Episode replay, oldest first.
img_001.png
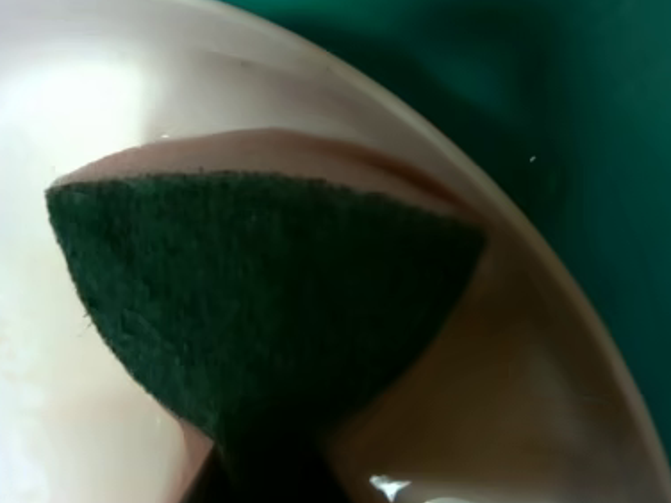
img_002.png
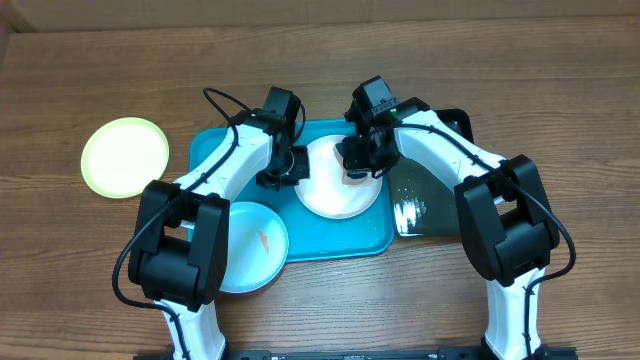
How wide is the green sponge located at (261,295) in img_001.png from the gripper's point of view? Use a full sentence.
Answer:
Width-wise, the green sponge located at (261,295) in img_001.png comes in at 5.1 cm.
